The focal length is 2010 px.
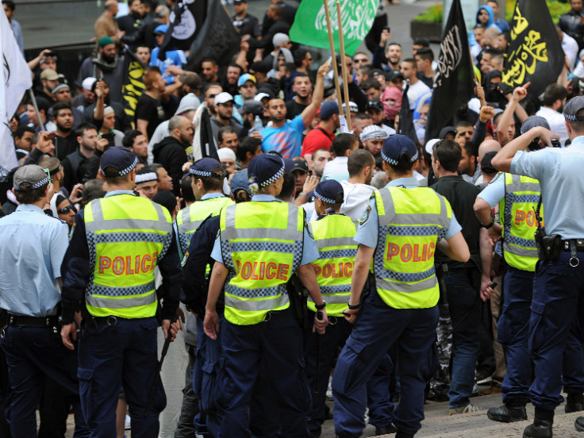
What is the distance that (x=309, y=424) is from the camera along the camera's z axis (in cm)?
1505

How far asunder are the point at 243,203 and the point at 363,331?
1.16 m

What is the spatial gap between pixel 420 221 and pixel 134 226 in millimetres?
1826

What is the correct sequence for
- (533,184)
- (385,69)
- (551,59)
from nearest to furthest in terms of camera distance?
(533,184) < (551,59) < (385,69)

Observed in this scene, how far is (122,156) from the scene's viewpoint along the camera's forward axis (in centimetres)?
1306

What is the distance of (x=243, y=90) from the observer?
28246mm

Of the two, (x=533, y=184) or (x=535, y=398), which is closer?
(x=535, y=398)

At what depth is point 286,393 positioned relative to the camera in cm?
1285

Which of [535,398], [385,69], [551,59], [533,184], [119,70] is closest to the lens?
[535,398]

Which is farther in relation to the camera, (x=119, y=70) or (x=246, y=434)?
(x=119, y=70)

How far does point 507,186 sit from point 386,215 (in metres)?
2.64

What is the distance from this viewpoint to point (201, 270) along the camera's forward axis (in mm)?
13220

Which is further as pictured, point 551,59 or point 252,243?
point 551,59

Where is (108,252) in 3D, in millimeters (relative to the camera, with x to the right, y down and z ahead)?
(-1166, 214, 12759)

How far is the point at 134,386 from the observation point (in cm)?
1305

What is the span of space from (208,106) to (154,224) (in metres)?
12.8

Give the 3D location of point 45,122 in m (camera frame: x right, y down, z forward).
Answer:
(-3.39, -1.33, 27.67)

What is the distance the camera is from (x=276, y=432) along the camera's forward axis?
13.0m

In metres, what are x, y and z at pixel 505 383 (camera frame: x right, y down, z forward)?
(1.56, 1.20, 14.58)

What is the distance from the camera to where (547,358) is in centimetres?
1242

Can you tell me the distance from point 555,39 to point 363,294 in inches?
377

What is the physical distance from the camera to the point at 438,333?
56.0ft

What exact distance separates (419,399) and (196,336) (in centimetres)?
262
